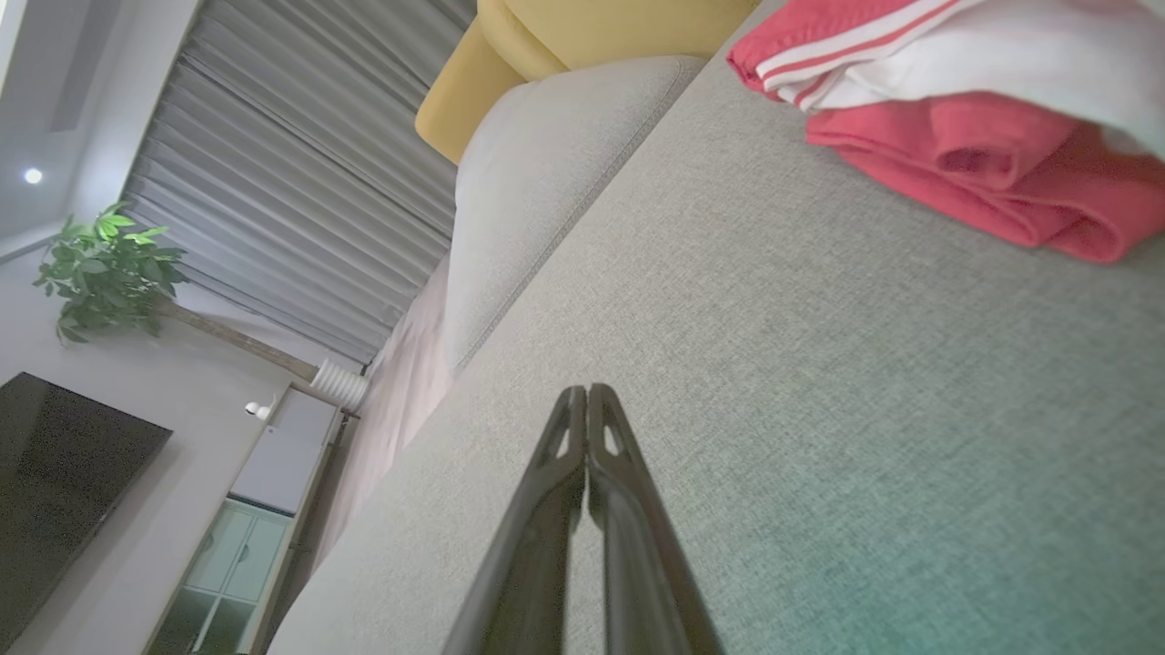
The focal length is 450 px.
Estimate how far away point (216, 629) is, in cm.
171.1
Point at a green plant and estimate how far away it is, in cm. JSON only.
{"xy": [105, 267], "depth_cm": 237.4}
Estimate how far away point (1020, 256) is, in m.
0.117
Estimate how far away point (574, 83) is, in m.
0.849
